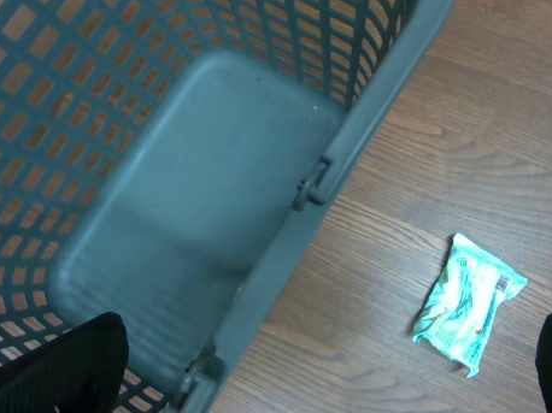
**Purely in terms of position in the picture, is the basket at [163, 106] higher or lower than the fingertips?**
Higher

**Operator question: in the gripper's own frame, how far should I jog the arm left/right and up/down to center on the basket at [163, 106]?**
Left 193 mm; down 35 mm

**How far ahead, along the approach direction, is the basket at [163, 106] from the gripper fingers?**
Roughly 395 mm

